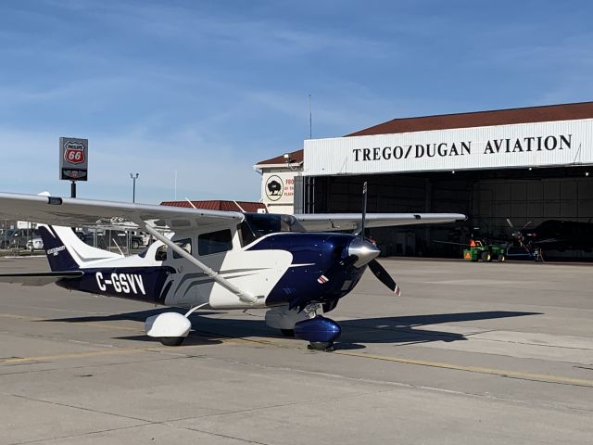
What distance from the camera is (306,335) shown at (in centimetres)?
1151

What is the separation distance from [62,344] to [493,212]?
5273 centimetres

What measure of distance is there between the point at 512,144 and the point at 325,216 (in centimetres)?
2928

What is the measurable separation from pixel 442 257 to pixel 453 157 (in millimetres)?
11565

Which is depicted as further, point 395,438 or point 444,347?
point 444,347

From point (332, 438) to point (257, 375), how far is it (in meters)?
3.14

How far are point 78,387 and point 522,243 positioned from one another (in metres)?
44.0

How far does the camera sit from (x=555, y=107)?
172ft

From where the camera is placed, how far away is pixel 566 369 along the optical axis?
1022 centimetres

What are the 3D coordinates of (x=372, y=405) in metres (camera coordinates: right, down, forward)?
(0.73, 1.74, 7.58)

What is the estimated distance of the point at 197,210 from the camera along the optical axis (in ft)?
40.1

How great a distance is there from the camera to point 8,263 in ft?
138

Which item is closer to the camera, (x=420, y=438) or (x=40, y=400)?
(x=420, y=438)

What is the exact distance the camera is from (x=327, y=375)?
932 cm

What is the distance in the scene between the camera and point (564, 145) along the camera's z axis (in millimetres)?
40531

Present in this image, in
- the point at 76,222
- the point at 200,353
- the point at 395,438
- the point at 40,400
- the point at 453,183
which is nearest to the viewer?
the point at 395,438

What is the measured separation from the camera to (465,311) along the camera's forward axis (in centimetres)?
1820

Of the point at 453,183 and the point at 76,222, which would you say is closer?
the point at 76,222

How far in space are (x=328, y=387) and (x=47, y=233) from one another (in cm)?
930

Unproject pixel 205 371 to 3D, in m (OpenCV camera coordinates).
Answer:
(-1.09, 1.78, 9.55)

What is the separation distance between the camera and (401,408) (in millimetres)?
7469

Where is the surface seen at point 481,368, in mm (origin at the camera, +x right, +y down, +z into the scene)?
(2358, 1862, 10188)

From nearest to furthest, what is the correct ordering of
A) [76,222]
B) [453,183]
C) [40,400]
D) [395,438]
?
[395,438], [40,400], [76,222], [453,183]
